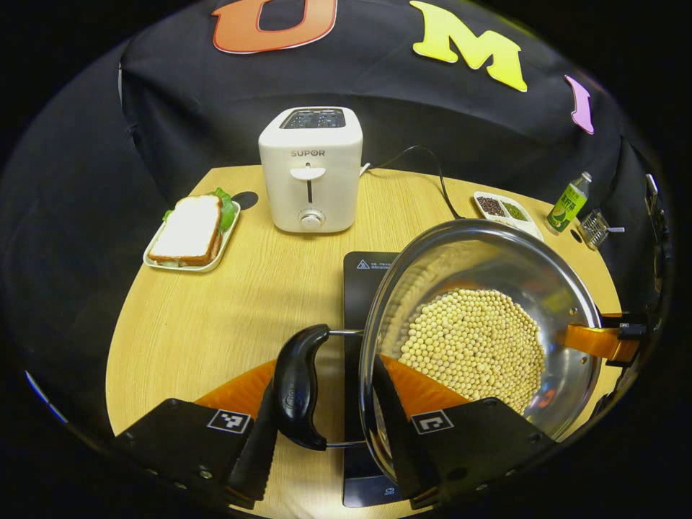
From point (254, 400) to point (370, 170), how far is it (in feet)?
1.572

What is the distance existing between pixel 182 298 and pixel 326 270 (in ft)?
0.613

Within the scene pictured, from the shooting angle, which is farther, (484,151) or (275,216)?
(484,151)

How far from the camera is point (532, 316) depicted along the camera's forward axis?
7.73 inches

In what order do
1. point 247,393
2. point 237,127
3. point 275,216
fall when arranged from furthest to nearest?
point 237,127 > point 275,216 > point 247,393

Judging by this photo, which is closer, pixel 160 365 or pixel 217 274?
pixel 160 365

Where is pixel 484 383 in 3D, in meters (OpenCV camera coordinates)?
(0.126, 0.125, 0.151)

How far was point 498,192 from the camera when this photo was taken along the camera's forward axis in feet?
1.527

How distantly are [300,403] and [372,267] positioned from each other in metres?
0.167

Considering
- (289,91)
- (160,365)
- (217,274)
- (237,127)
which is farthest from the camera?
(237,127)

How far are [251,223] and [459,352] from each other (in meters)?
0.324

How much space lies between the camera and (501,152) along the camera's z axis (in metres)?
0.474

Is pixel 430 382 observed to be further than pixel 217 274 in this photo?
No

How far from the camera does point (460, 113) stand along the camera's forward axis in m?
0.395

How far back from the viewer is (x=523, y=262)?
198mm

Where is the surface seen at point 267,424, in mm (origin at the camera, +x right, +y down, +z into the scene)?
(-32, 78, 68)

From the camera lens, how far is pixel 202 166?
0.462 m

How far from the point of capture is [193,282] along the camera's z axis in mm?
245

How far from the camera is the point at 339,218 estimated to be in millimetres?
293

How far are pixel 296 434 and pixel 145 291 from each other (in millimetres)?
291

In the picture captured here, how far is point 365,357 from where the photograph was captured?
0.114m

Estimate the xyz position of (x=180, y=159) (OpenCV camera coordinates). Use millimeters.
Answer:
(-422, -296, 428)

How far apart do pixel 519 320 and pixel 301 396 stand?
0.781 feet
